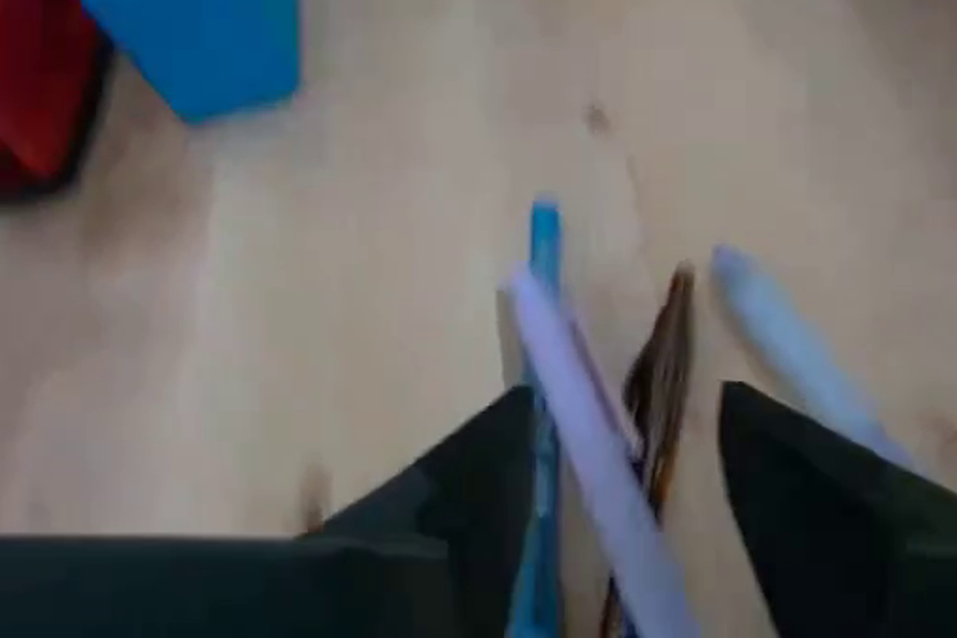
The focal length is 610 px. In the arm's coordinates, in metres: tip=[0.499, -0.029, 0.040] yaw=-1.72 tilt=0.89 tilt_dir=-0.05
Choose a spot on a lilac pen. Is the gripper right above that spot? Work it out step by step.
Lilac pen: at (593, 452)
Going straight down, the gripper lands at: (632, 455)
Offset right in the image ≈ -0.008 m
Offset up in the image ≈ 0.001 m
Image right, in the arm's axes = (cos(yaw), sin(yaw)) = (cos(-1.72), sin(-1.72)) = (-0.149, -0.989)
Image up, in the arm's axes = (-sin(yaw), cos(yaw)) = (0.989, -0.149)
Move = offset right × image right + offset up × image up = -0.008 × (-0.149, -0.989) + 0.001 × (0.989, -0.149) = (0.002, 0.008) m
New position = tip + move = (0.499, -0.029) + (0.002, 0.008) = (0.501, -0.021) m
Length of the move = √(0.002² + 0.008²) = 0.008 m
Lined up (within 0.02 m)? 0.008 < 0.02, so yes
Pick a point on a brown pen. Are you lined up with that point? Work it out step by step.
Brown pen: at (663, 367)
Going straight down, the gripper lands at: (632, 455)
Offset right in the image ≈ 0.008 m
Offset up in the image ≈ 0.025 m
Image right, in the arm's axes = (cos(yaw), sin(yaw)) = (cos(-1.72), sin(-1.72)) = (-0.149, -0.989)
Image up, in the arm's axes = (-sin(yaw), cos(yaw)) = (0.989, -0.149)
Move = offset right × image right + offset up × image up = 0.008 × (-0.149, -0.989) + 0.025 × (0.989, -0.149) = (0.024, -0.012) m
New position = tip + move = (0.499, -0.029) + (0.024, -0.012) = (0.523, -0.041) m
Length of the move = √(0.024² + (-0.012)²) = 0.027 m
Lined up (within 0.02 m)? 0.027 ≥ 0.02, so no
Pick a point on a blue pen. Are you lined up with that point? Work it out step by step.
Blue pen: at (540, 259)
Going straight down, the gripper lands at: (632, 455)
Offset right in the image ≈ -0.023 m
Offset up in the image ≈ 0.058 m
Image right, in the arm's axes = (cos(yaw), sin(yaw)) = (cos(-1.72), sin(-1.72)) = (-0.149, -0.989)
Image up, in the arm's axes = (-sin(yaw), cos(yaw)) = (0.989, -0.149)
Move = offset right × image right + offset up × image up = -0.023 × (-0.149, -0.989) + 0.058 × (0.989, -0.149) = (0.061, 0.014) m
New position = tip + move = (0.499, -0.029) + (0.061, 0.014) = (0.560, -0.015) m
Length of the move = √(0.061² + 0.014²) = 0.063 m
Lined up (within 0.02 m)? 0.063 ≥ 0.02, so no
